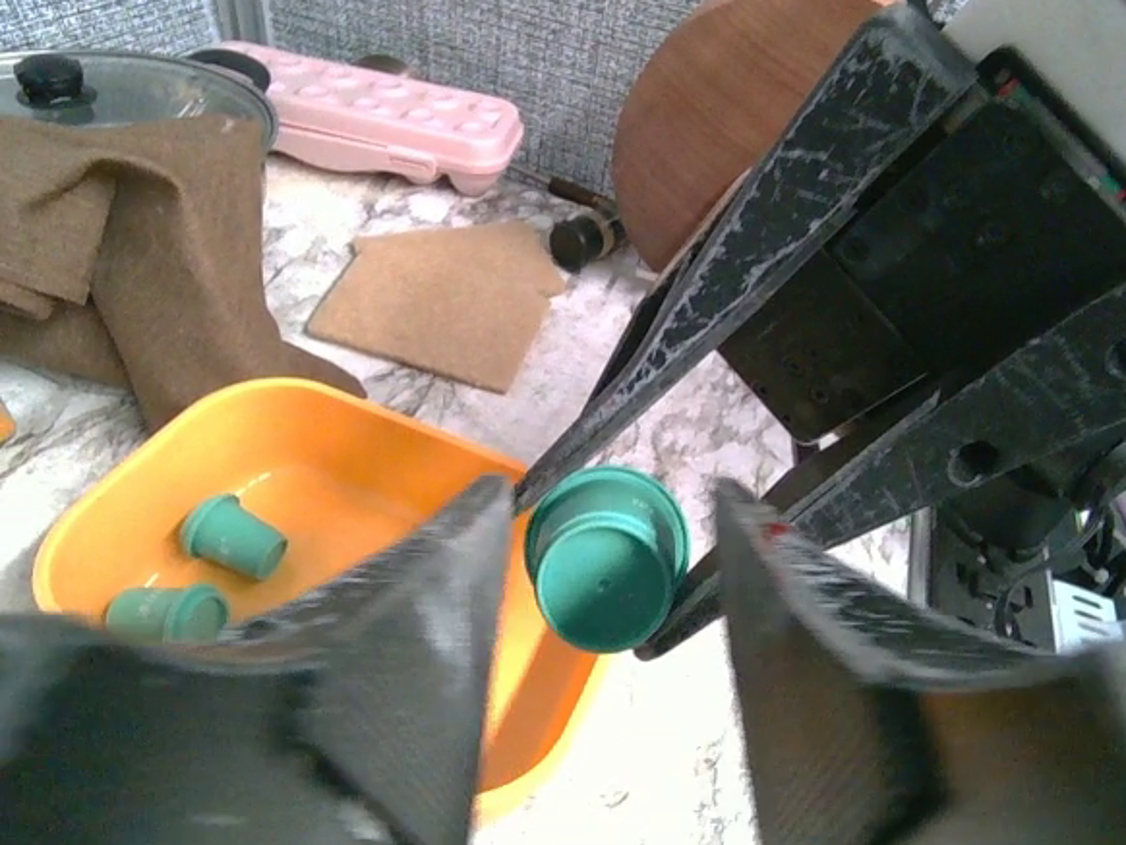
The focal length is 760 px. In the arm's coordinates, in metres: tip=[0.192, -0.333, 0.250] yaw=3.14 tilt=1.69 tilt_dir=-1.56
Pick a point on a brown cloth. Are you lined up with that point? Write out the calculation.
Brown cloth: pixel (130, 242)
Where the gripper would land if lowered vertically: (586, 492)
Offset right in the picture ≈ -0.236 m
Offset up in the picture ≈ 0.256 m
Picture right, in the arm's axes = (cos(yaw), sin(yaw)) = (cos(3.14), sin(3.14)) = (-1.000, 0.002)
Picture up, in the arm's axes = (-sin(yaw), cos(yaw)) = (-0.002, -1.000)
Move = offset right × picture right + offset up × picture up = -0.236 × (-1.000, 0.002) + 0.256 × (-0.002, -1.000) = (0.235, -0.256) m
Goal = tip + move = (0.192, -0.333) + (0.235, -0.256) = (0.427, -0.589) m
Length of the move = √(0.235² + (-0.256)²) = 0.348 m
Lined up (within 0.02 m)? 0.348 ≥ 0.02, so no
